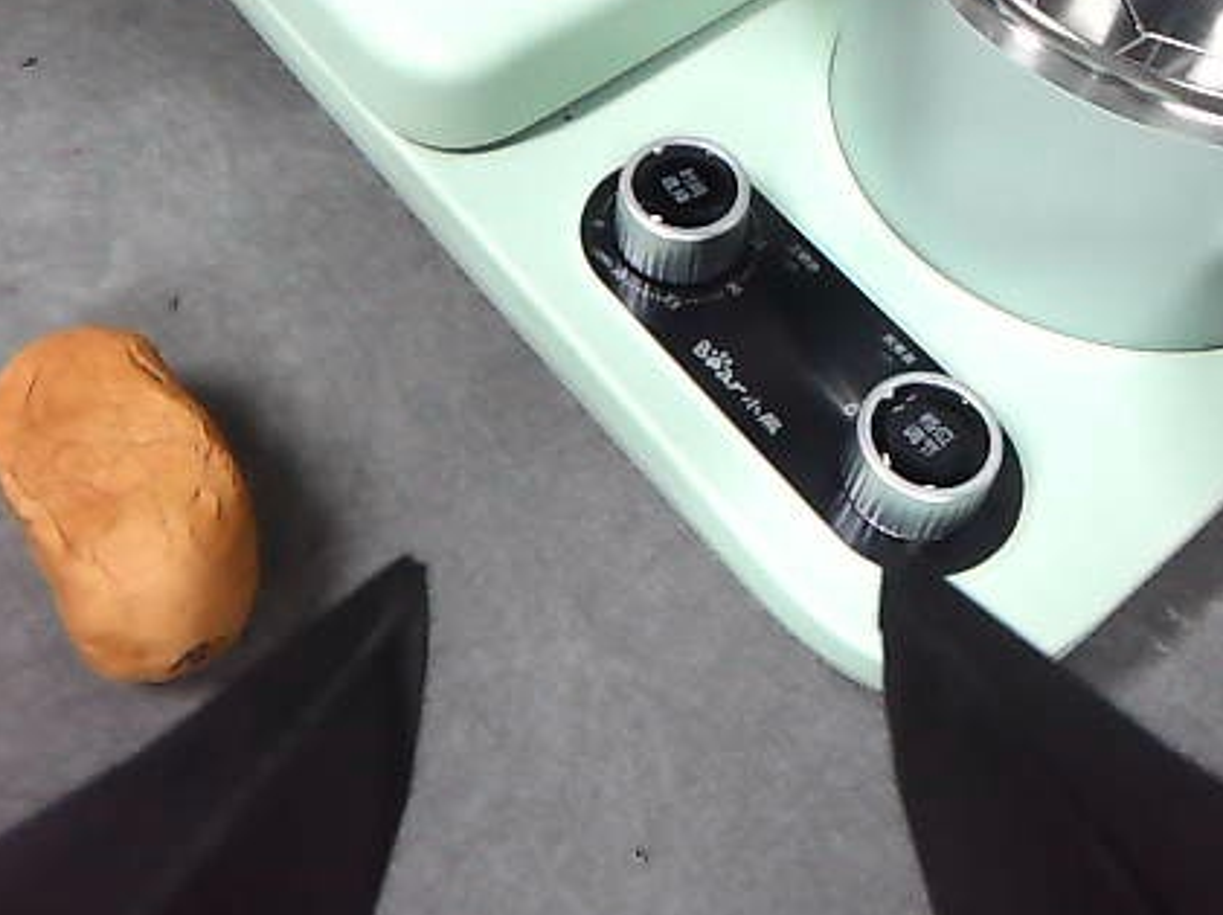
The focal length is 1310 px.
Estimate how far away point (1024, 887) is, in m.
0.087
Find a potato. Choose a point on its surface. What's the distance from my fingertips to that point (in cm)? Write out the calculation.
Where the fingertips would meet: pixel (661, 597), depth ≈ 12.3 cm
Potato: pixel (114, 469), depth ≈ 30.8 cm
Ahead = object depth − fingertip depth = 30.8 − 12.3 = 18.5 cm
Right of the fingertips ≈ -12.7 cm
Down from the fingertips ≈ 1.4 cm
Total distance = √(ahead² + right² + down²) = √(18.5² + (-12.7)² + 1.4²) = 22.5 cm
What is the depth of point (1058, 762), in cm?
8.3
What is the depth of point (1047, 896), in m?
0.083
